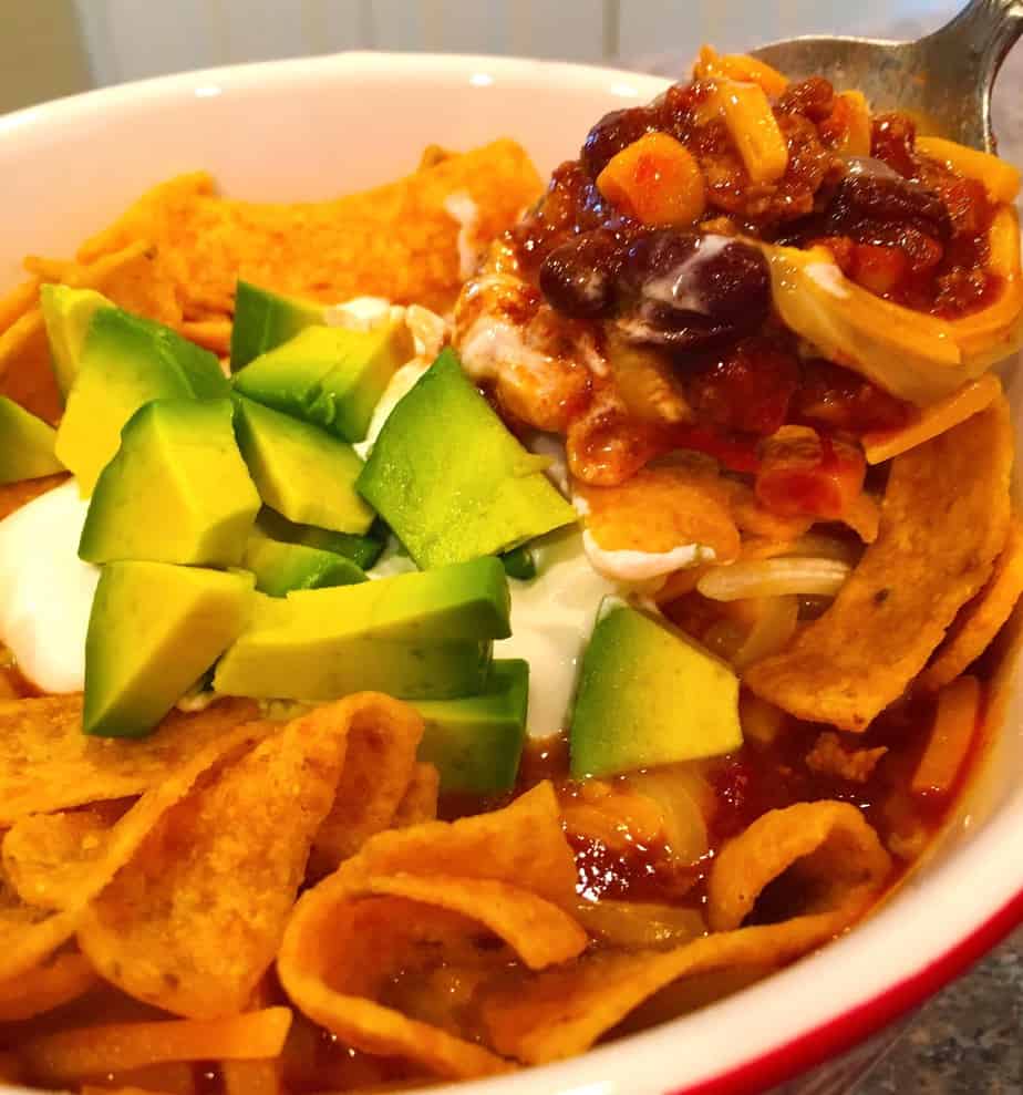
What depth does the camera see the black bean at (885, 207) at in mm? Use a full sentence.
In camera coordinates, the black bean at (885, 207) has a depth of 175 millimeters.

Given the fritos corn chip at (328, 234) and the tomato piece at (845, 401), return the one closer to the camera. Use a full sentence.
Comparing the fritos corn chip at (328, 234) and the tomato piece at (845, 401), the smaller distance from the camera belongs to the tomato piece.

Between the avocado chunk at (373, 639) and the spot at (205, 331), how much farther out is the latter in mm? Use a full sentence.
Relative to the camera, the spot at (205, 331) is deeper than the avocado chunk at (373, 639) by 52 millimeters.

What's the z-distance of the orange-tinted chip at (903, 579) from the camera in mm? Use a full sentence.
The distance from the camera to the orange-tinted chip at (903, 579) comes out to 174 millimeters.

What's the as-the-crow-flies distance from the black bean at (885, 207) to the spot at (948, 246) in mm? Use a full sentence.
The segment joining the black bean at (885, 207) and the spot at (948, 246) has a length of 8 millimeters.

